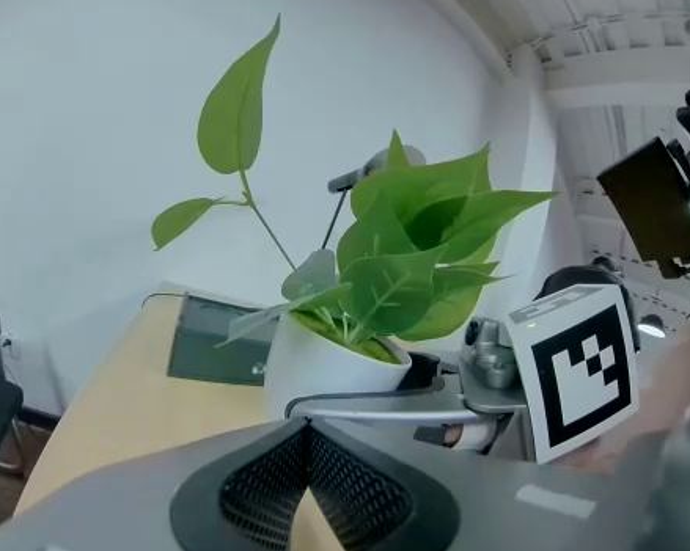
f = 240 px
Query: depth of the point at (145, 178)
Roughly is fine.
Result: 0.51 metres
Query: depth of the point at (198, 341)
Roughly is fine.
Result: 0.24 metres
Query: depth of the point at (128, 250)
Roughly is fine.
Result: 0.51 metres
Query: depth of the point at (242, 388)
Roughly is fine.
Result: 0.27 metres
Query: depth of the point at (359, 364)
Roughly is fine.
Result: 0.12 metres
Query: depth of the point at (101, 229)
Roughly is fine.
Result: 0.46 metres
